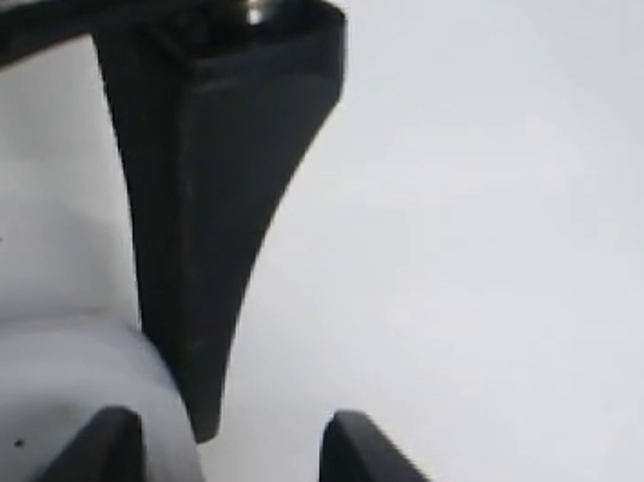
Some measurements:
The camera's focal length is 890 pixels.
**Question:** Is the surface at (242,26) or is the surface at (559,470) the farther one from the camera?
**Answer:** the surface at (559,470)

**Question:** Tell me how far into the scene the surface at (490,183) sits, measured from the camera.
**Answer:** about 20.0 centimeters

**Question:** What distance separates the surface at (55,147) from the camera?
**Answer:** about 17.3 centimeters

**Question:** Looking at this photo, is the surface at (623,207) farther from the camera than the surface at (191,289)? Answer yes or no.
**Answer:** yes

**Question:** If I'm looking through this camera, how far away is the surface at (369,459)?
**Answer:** about 10.1 centimeters

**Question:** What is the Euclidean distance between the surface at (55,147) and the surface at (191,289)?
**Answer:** about 6.8 centimeters

